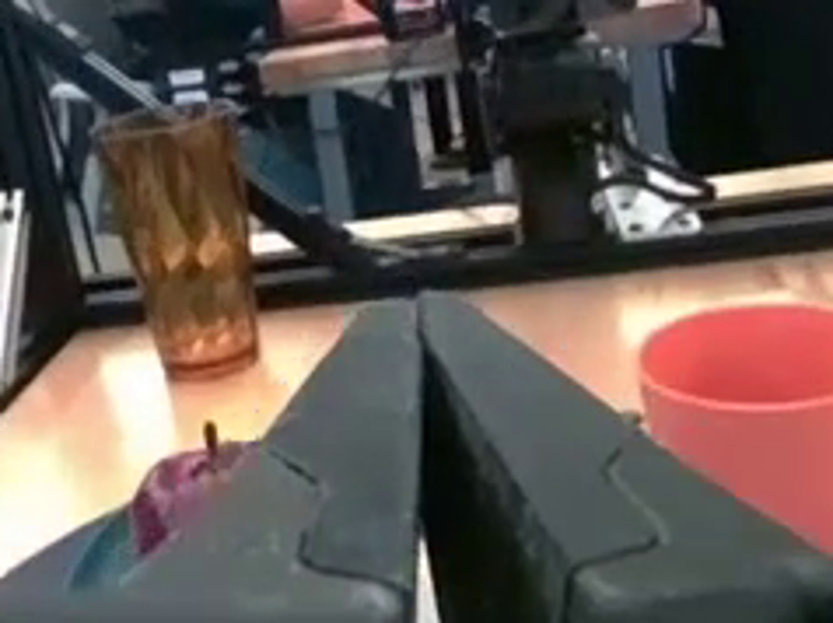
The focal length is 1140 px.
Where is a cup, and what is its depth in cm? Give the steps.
Location: (166, 152)
Opposite edges: (128, 248), (247, 234)
Span in pixels = √((247 − 128)² + (248 − 234)²) = 120 px
Actual span ≈ 7.1 cm
Depth = focal length × actual span / span in pixels = 1140 × 7.1 / 120 = 67.5 cm
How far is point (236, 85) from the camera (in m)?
2.303
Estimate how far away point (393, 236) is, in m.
0.890
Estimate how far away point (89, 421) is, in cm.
66.4
